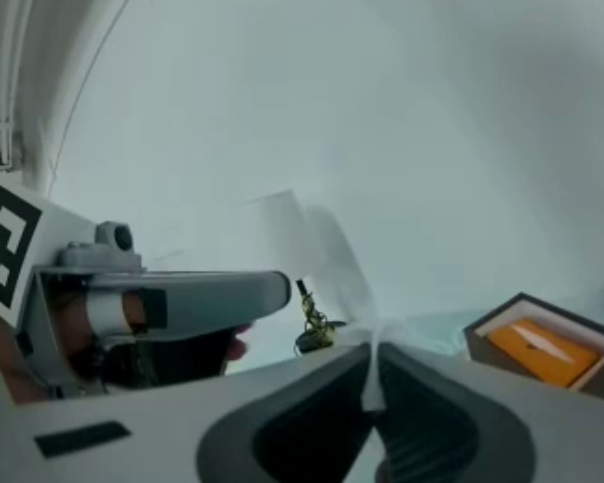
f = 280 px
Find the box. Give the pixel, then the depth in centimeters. (547, 344), 27.4 cm
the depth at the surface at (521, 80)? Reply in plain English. Estimated at 32.6 cm.
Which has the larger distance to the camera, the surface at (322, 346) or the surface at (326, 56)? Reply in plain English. It's the surface at (322, 346).
